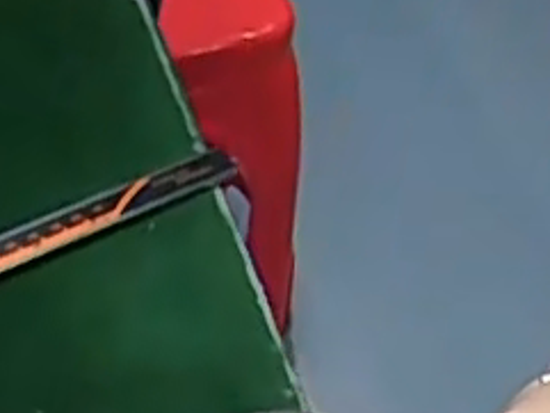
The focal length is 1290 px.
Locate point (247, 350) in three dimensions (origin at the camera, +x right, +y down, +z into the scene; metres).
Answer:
(-0.010, 0.050, 0.453)

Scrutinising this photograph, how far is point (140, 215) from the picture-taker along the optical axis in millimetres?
491

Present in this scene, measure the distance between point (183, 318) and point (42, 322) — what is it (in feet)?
0.171

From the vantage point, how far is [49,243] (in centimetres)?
46.7

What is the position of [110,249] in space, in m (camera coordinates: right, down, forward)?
(-0.061, 0.016, 0.478)

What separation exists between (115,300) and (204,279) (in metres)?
0.034

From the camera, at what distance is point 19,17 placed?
57.2cm

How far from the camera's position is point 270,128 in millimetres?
1231

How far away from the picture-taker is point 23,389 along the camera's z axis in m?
0.421

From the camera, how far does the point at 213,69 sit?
3.805 ft

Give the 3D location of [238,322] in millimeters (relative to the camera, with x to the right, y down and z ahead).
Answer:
(-13, 42, 462)

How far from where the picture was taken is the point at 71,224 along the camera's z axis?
47.4cm

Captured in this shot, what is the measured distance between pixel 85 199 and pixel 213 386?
9.4 centimetres

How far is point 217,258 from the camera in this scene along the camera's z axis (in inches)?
19.04

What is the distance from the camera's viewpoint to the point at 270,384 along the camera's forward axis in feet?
1.453
